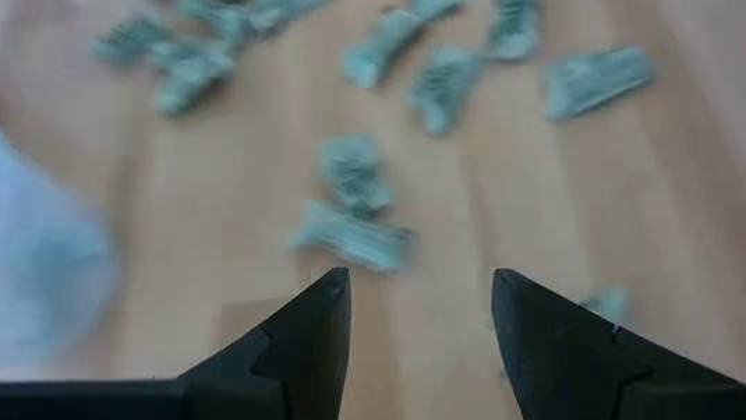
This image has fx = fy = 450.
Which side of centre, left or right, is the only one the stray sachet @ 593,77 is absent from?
left
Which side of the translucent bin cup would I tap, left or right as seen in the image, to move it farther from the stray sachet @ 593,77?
right
